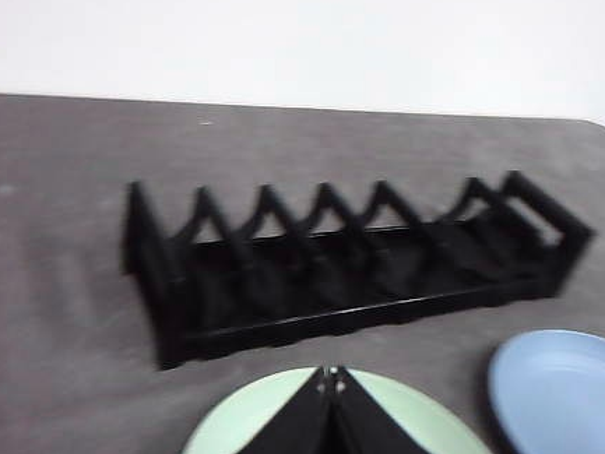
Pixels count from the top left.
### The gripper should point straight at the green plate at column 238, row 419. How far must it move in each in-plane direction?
I'd say 5.7 centimeters to the left and 15.6 centimeters down.

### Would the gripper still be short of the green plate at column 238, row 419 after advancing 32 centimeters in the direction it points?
No.

